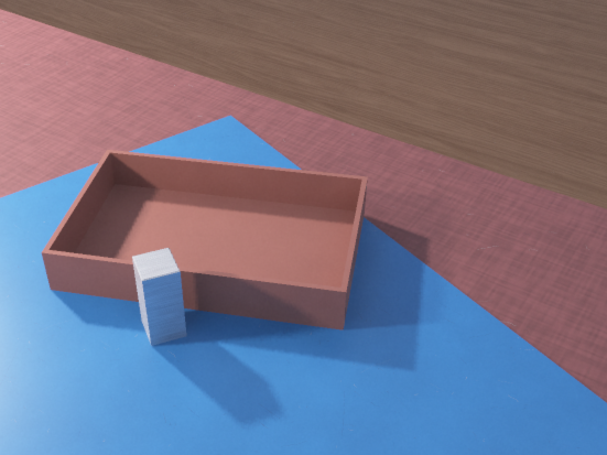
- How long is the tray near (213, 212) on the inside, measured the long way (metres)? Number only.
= 0.235
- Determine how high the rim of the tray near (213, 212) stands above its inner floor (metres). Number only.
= 0.036
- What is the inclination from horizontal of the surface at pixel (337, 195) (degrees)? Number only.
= 90
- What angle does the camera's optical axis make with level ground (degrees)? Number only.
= 38
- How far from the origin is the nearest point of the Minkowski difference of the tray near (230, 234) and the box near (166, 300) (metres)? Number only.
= 0.006
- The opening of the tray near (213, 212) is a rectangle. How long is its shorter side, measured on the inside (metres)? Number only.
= 0.144
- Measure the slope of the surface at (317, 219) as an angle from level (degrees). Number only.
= 0
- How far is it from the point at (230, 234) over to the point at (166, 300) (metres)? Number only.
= 0.138
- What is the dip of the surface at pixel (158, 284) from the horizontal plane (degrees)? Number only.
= 90
